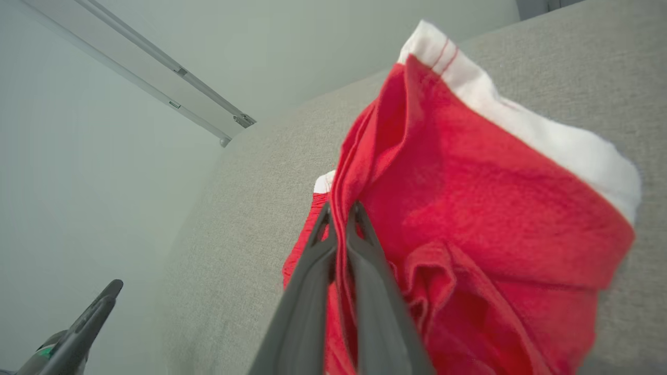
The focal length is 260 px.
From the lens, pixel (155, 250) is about 823mm away.
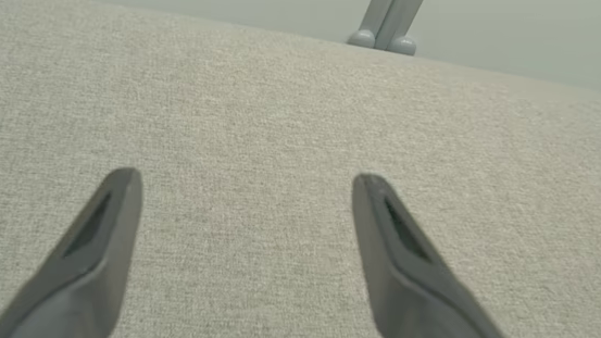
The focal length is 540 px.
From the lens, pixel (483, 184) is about 316mm away.
